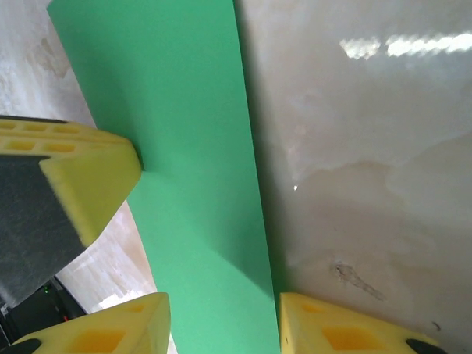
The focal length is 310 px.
<question>Tell me how much farther the gripper must advance to line up with the green paper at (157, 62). Use centimeters.</question>
<answer>3.6</answer>
<question>For alignment with the green paper, would you move the gripper left or right?</question>
<answer>left</answer>
<question>Report the green paper's offset above or below the gripper's aim line in the gripper frame. Use centimeters.</question>
<answer>up by 6.7</answer>
